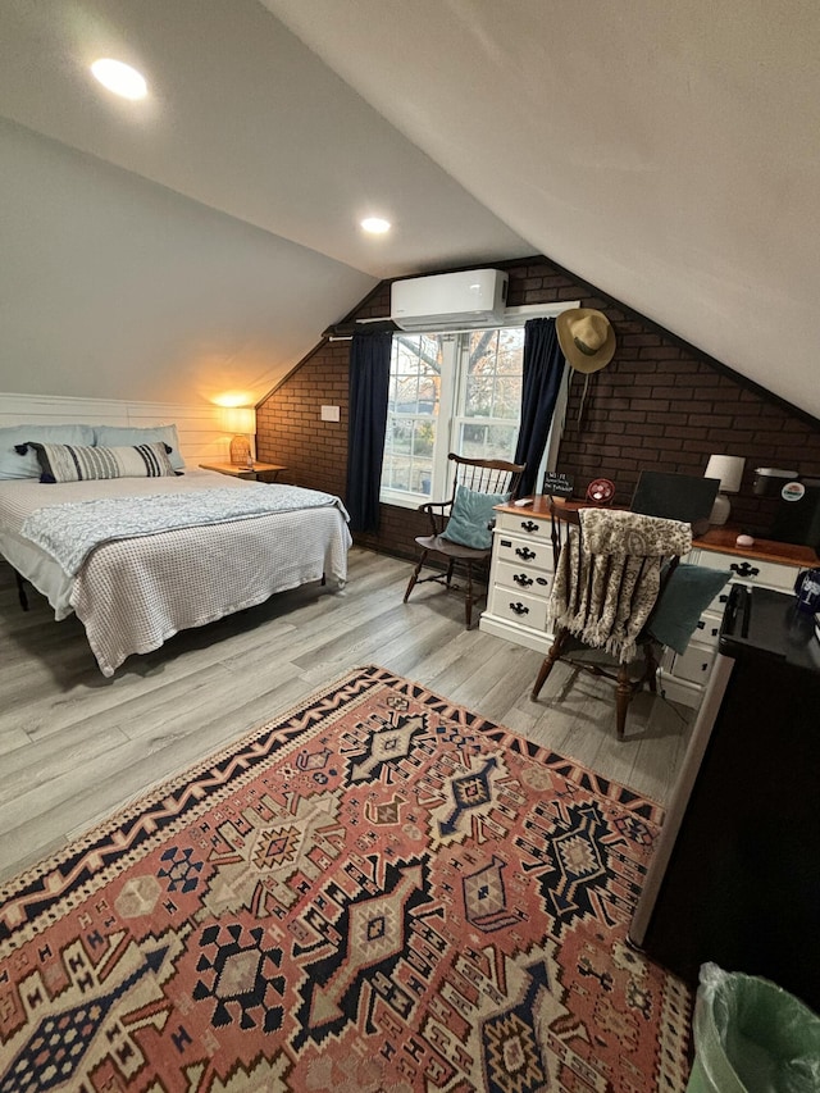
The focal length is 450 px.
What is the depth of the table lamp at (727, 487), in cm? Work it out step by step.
Endpoints: (727, 455), (713, 526)
True span ~ 36.9 cm
Span in pixels = sqrt((727 - 713)**2 + (526 - 455)**2) = 72 px
Depth = focal length * true span / span in pixels = 450 * 36.9 / 72 = 230.6 cm
